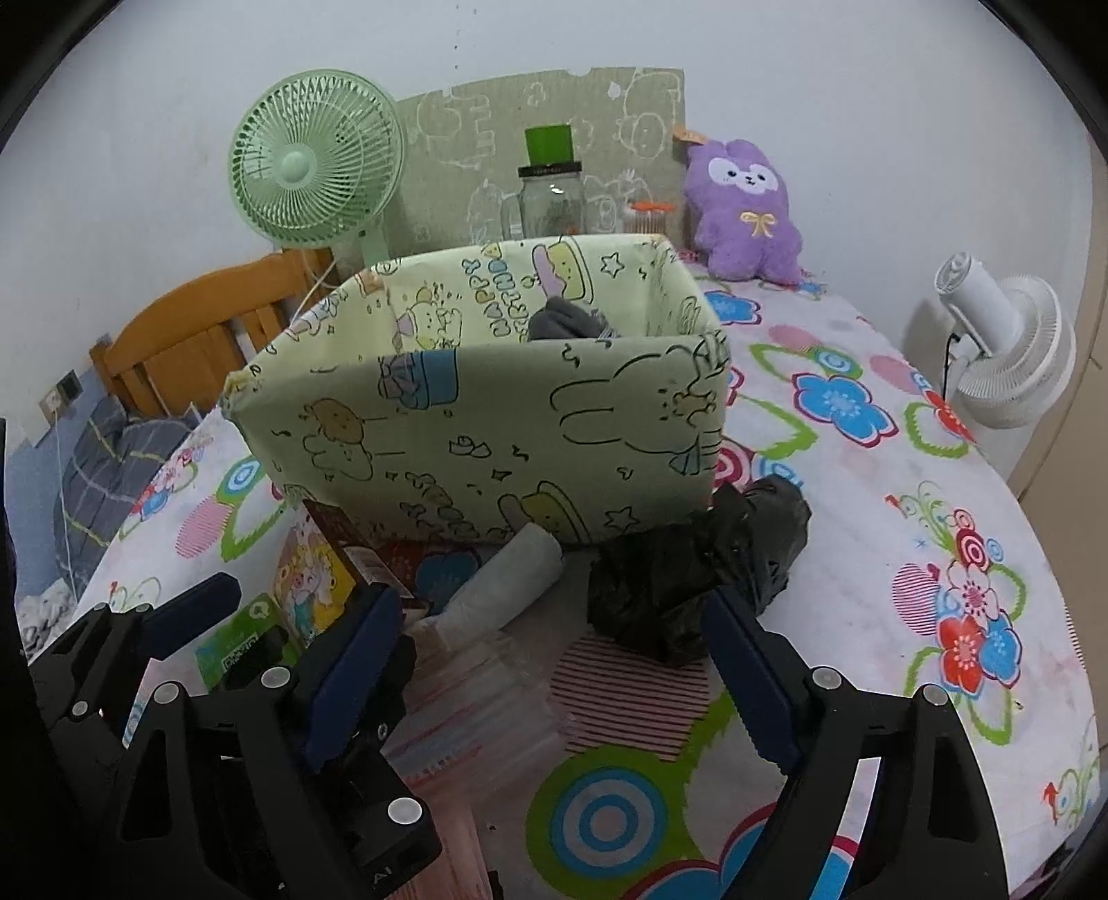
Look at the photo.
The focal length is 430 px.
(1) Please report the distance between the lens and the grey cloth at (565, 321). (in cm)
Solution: 22.7
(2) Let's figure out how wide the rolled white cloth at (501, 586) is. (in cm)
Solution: 2.2
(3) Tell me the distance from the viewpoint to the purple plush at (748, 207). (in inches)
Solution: 15.1
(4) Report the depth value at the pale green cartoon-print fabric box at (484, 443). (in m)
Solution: 0.144
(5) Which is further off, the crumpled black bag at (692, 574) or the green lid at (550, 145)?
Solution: green lid
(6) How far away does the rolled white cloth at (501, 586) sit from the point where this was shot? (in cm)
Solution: 15.1
